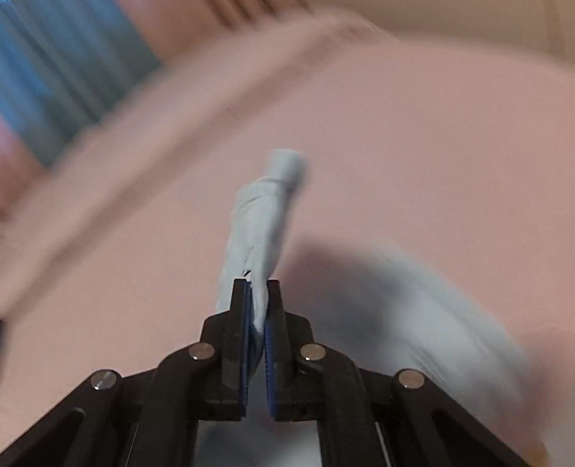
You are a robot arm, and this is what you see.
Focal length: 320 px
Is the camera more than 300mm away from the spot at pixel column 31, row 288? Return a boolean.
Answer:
True
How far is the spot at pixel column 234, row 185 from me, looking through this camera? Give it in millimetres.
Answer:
I'd say 416mm.
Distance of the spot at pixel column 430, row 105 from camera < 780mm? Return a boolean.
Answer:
True
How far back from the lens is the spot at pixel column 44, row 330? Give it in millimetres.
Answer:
That's 432mm.
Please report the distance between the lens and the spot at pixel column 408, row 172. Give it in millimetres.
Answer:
Around 272mm.
